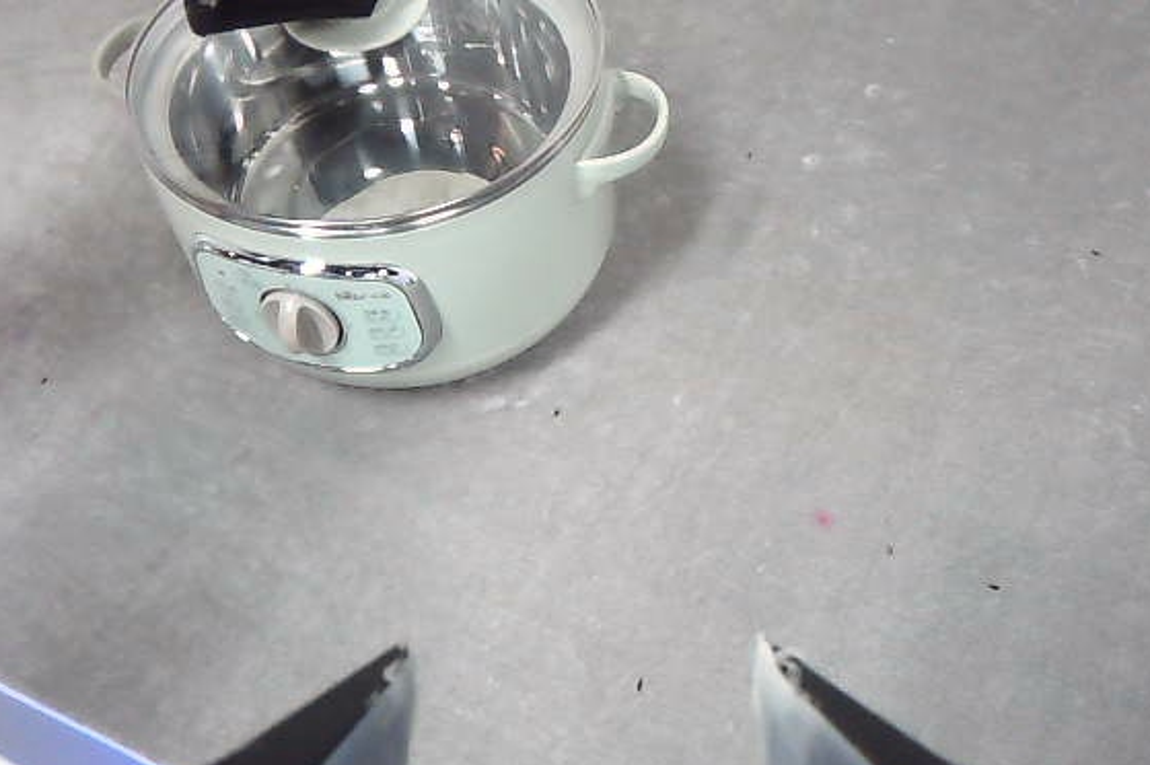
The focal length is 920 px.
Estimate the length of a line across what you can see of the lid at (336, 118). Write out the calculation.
Actual span: about 21.8 cm
Edges: (134, 118), (583, 118)
Apparent span = 583 - 134 = 449 px
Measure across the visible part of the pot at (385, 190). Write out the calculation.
Actual span: about 22.4 cm
Edges: (157, 193), (614, 193)
Apparent span = 614 - 157 = 457 px
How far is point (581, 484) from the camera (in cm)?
49.9
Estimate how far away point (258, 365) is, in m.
0.540
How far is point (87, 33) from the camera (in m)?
0.685
